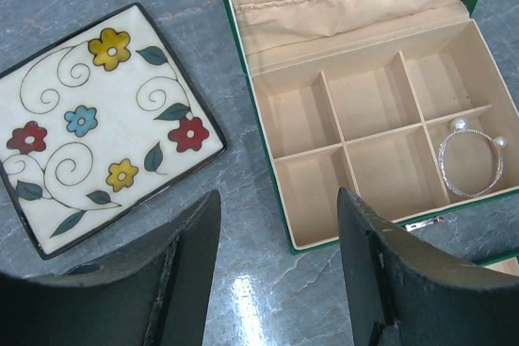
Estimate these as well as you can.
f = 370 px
### Suppose the picture is rotated 270 degrees clockwise. Is the flowered tile near (98, 123) then in the top or bottom half?
bottom

### Dragging the flowered tile near (98, 123) to the right in the image: toward the centre or away from the centre?
toward the centre

